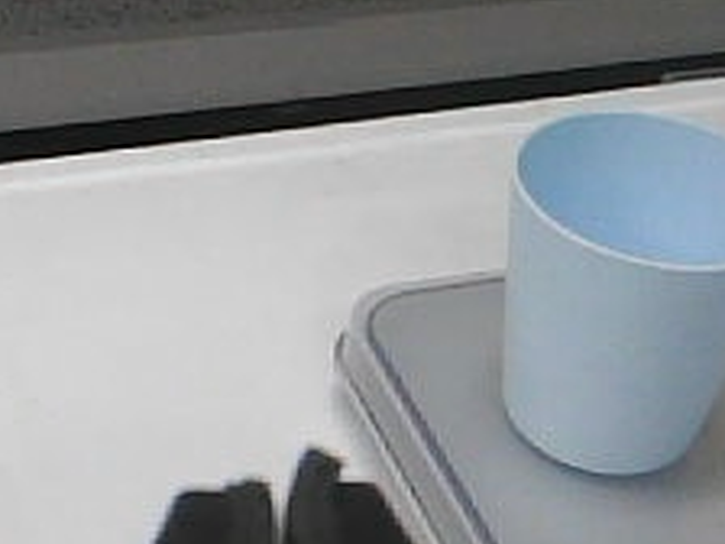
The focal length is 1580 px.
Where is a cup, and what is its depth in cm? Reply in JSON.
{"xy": [648, 221], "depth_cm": 45.4}
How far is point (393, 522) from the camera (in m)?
0.112
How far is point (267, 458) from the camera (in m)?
0.496
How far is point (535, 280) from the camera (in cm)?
42.0
